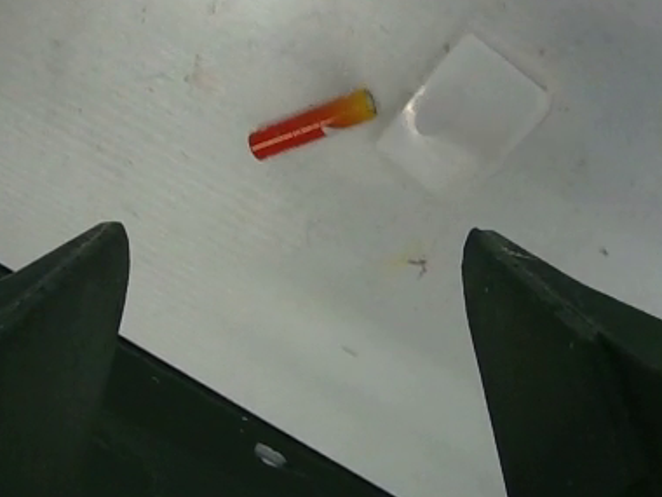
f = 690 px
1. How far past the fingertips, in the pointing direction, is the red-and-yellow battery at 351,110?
About 0.067 meters
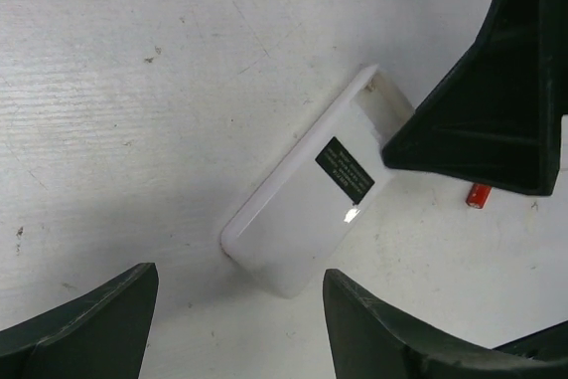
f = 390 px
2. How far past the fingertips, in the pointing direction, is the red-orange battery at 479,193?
About 0.107 meters
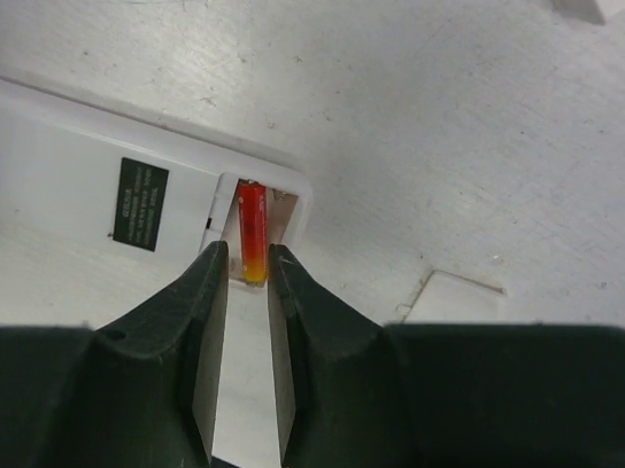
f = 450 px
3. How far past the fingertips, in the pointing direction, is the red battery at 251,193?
About 0.021 meters
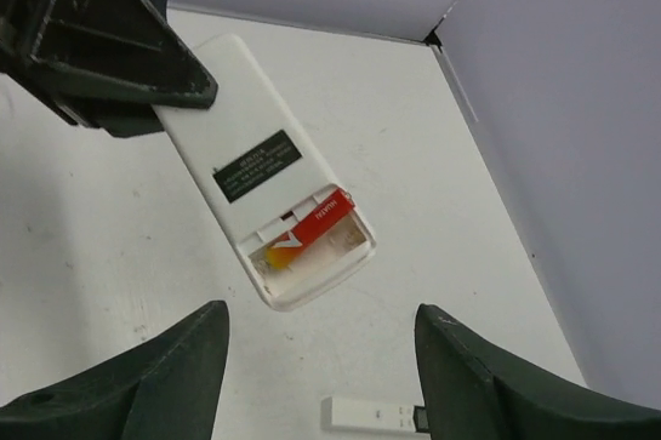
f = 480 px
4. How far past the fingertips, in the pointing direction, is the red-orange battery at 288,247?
About 0.052 meters
